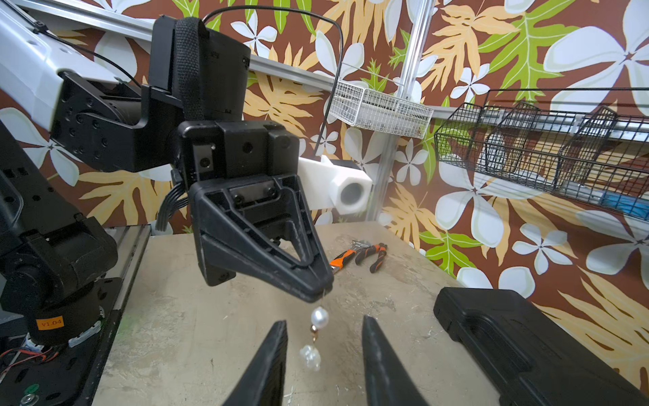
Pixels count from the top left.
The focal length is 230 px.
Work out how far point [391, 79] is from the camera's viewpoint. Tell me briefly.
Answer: Roughly 0.747 m.
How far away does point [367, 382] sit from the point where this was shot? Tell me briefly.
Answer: Somewhere near 0.082 m.
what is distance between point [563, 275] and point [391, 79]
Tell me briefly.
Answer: Roughly 0.643 m.
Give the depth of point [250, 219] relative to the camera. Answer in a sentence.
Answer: Point [250, 219] sits about 0.137 m away.
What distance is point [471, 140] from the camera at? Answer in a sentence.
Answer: I'd say 0.570 m.
